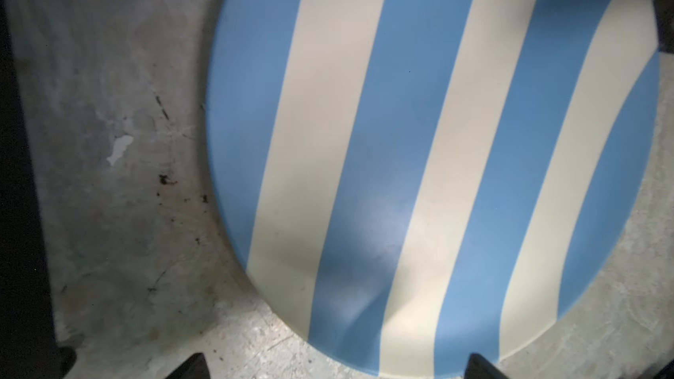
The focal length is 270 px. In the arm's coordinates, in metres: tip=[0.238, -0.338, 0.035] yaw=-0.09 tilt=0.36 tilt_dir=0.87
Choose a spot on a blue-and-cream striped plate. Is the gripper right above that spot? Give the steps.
Blue-and-cream striped plate: at (435, 165)
Spot straight below the gripper: (323, 333)
Gap right in the image ≈ 0.048 m
Gap up in the image ≈ 0.065 m
Image right, in the arm's axes = (cos(yaw), sin(yaw)) = (cos(-0.09), sin(-0.09)) = (0.996, -0.090)
Image up, in the arm's axes = (-sin(yaw), cos(yaw)) = (0.090, 0.996)
Move = gap right × image right + gap up × image up = 0.048 × (0.996, -0.090) + 0.065 × (0.090, 0.996) = (0.054, 0.060) m
Goal = tip + move = (0.238, -0.338) + (0.054, 0.060) = (0.292, -0.278) m
Distance to move = √(0.054² + 0.060²) = 0.081 m
Lined up (within 0.02 m)? 0.081 ≥ 0.02, so no
